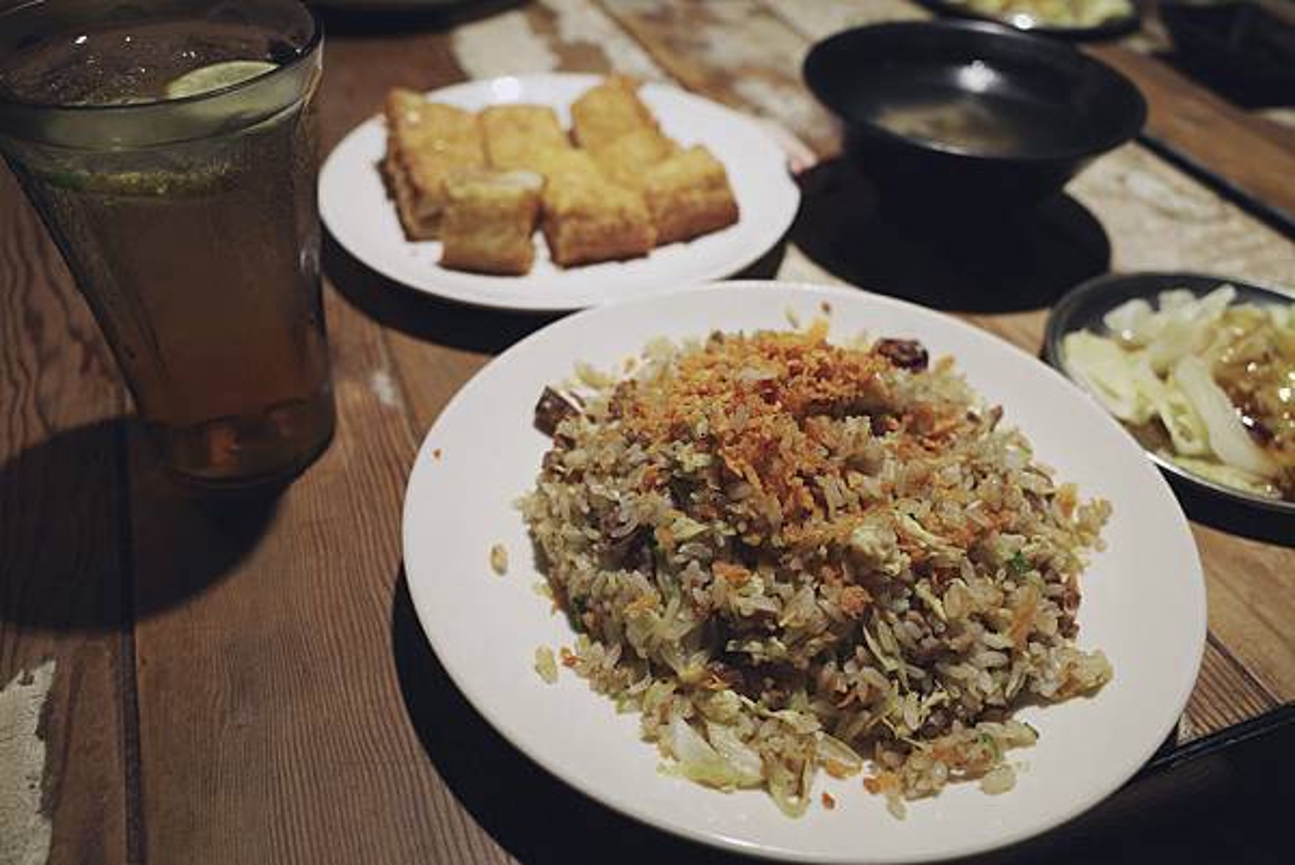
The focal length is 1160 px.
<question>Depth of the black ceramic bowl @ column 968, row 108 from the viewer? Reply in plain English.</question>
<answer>From the lens, the black ceramic bowl @ column 968, row 108 is about 505 mm away.</answer>
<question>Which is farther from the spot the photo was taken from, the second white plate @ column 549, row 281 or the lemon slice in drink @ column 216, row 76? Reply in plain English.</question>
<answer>Of the two, the second white plate @ column 549, row 281 and the lemon slice in drink @ column 216, row 76, the farther is the second white plate.</answer>
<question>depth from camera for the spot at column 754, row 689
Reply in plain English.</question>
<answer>The camera depth at the spot at column 754, row 689 is 298 mm.</answer>
